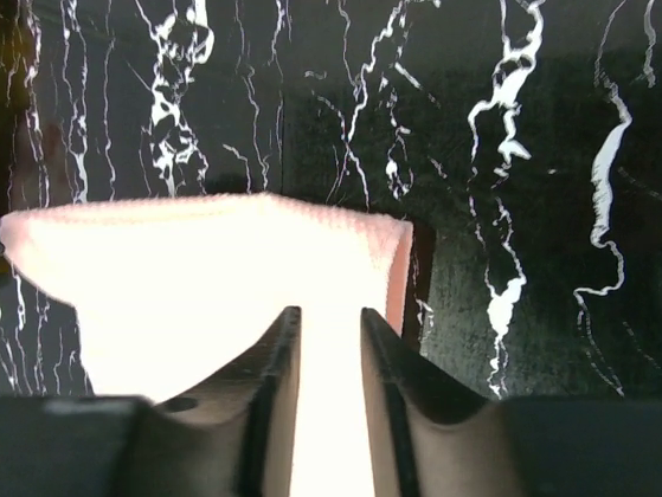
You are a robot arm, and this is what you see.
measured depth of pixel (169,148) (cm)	31.0
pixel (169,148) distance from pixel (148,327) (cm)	12.1
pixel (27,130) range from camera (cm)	39.7
